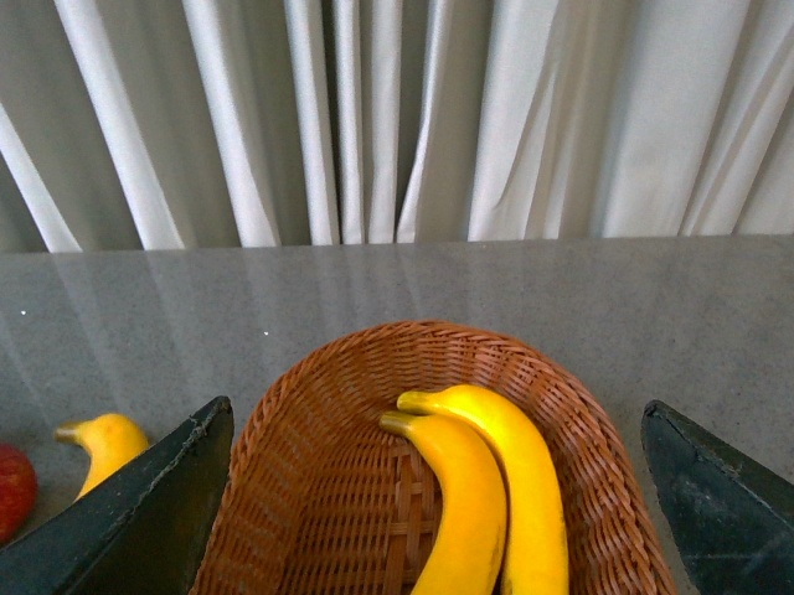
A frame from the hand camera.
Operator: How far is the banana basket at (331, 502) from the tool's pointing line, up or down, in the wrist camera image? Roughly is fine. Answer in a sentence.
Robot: The end-effector-frame vertical offset from the gripper line to the banana basket at (331, 502) comes out to 21 cm down.
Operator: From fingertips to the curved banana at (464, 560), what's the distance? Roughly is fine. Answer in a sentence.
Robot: The distance from the fingertips to the curved banana at (464, 560) is 18 cm.
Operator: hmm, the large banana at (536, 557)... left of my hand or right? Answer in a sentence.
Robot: To bring the tool in line with the large banana at (536, 557), nudge it right.
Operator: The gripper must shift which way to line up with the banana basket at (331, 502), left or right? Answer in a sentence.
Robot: Relative to my fingers, the banana basket at (331, 502) is on my left.
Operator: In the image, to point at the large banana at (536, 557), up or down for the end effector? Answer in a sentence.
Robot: In my own camera frame, to point at the large banana at (536, 557) I have to go down.
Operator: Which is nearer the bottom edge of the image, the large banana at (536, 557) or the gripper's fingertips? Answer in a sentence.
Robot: The large banana at (536, 557) is nearer the bottom of the image than the gripper's fingertips.
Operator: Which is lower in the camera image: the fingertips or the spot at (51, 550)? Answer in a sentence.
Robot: In the camera image, the spot at (51, 550) appears lower than the fingertips.
